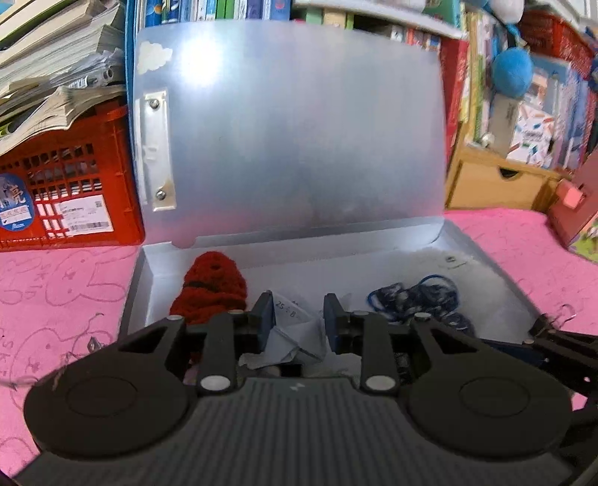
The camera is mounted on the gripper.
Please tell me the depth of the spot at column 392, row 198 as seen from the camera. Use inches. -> 11.4 inches.
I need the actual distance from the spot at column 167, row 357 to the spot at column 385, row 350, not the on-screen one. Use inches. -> 2.5 inches.
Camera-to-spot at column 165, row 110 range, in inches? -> 7.5 inches.
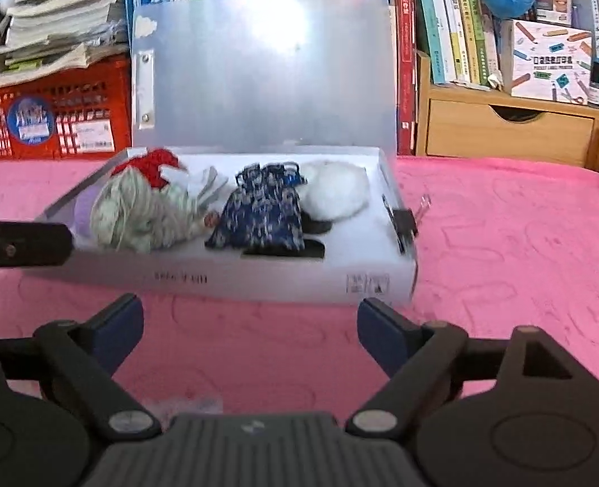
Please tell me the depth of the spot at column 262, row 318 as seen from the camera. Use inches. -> 10.3 inches.
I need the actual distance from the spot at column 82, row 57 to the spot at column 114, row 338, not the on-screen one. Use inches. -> 16.1 inches.
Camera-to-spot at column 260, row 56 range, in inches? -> 18.0 inches.
